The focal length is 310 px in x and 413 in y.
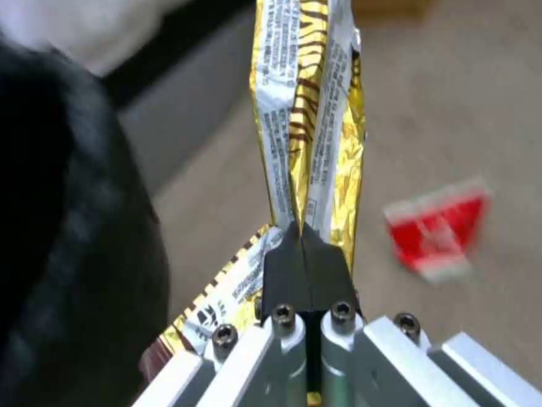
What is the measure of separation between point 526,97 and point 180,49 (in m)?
0.85

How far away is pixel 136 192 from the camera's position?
0.21 metres

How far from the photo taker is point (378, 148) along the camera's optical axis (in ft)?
2.40

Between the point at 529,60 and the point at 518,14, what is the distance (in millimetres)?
274

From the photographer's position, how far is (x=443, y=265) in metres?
0.49

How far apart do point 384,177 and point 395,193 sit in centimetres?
4.8

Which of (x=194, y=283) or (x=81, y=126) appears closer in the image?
(x=81, y=126)

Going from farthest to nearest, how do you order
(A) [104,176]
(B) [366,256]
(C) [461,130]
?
(C) [461,130] → (B) [366,256] → (A) [104,176]

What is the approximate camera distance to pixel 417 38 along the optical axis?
105.7 cm

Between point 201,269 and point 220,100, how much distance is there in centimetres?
42.6

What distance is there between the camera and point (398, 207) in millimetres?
596

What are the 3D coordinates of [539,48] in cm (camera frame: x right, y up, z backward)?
(73.5, 31.9, -81.4)

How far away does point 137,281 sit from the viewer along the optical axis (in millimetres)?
215

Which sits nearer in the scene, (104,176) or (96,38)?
(104,176)

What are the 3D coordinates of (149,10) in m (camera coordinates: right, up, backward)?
(-0.263, 0.314, -0.660)

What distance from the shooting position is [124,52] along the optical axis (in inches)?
25.74

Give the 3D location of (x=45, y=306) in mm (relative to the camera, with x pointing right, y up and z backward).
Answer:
(-121, -42, -164)

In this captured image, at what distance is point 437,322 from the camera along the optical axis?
1.435 feet

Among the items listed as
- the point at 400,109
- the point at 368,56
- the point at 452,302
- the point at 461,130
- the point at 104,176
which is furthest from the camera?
the point at 368,56

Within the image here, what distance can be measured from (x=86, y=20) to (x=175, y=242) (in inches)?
14.81

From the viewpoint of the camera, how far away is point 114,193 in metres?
0.19

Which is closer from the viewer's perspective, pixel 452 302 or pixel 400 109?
pixel 452 302

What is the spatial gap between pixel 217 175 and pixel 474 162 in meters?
0.61
